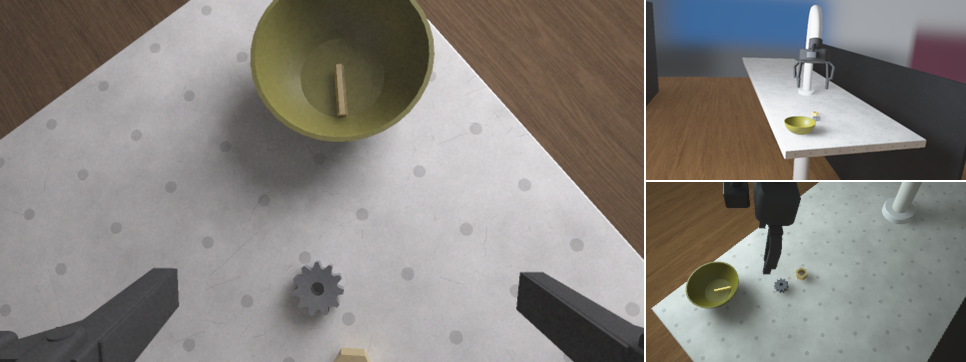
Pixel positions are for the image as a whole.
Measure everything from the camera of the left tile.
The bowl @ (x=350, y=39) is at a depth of 0.259 m.
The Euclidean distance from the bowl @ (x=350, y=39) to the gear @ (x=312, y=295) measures 0.180 m.
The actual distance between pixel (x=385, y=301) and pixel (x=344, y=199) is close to 0.073 m.
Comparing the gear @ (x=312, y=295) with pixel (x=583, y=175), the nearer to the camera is the gear @ (x=312, y=295).
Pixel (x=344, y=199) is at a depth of 0.248 m.
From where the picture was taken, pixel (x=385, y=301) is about 0.237 m away.
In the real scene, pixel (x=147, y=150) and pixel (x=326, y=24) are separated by 0.160 m, point to point.
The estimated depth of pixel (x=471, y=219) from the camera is 0.239 m.
